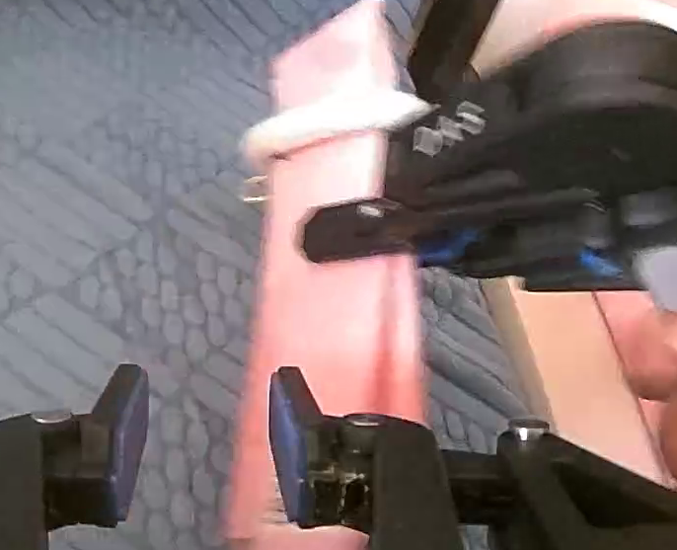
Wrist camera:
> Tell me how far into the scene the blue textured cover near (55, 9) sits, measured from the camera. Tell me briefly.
About 0.363 m.
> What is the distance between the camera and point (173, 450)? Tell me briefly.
That's 0.249 m.
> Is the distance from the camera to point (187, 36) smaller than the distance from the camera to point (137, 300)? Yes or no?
no
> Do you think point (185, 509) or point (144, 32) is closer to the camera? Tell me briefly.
Point (185, 509), by the look of it.
